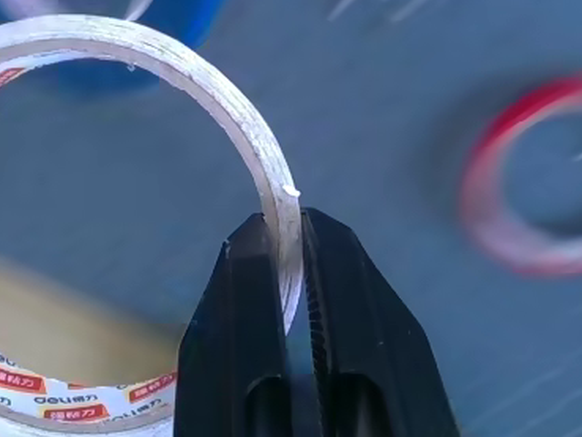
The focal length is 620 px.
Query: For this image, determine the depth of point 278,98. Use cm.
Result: About 33.9 cm
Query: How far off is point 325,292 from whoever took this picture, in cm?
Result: About 10.4 cm
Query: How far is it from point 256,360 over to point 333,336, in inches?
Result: About 0.5 in
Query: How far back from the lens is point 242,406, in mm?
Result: About 83 mm
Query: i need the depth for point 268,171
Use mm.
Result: About 133 mm
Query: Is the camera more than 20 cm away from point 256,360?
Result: No
